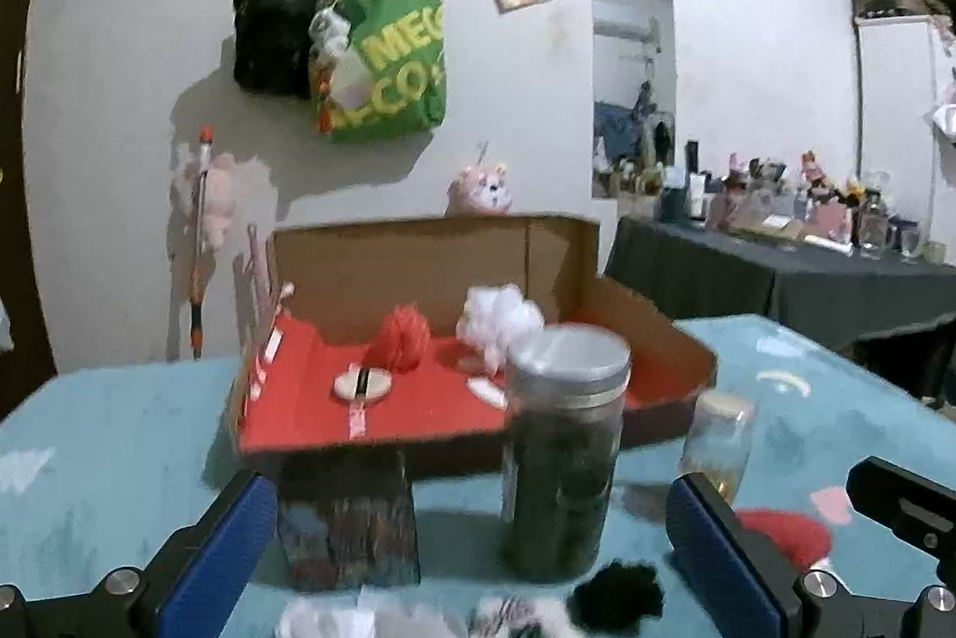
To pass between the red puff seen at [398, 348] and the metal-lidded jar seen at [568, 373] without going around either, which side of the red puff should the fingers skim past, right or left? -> right
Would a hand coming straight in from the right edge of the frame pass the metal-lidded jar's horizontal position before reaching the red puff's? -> yes
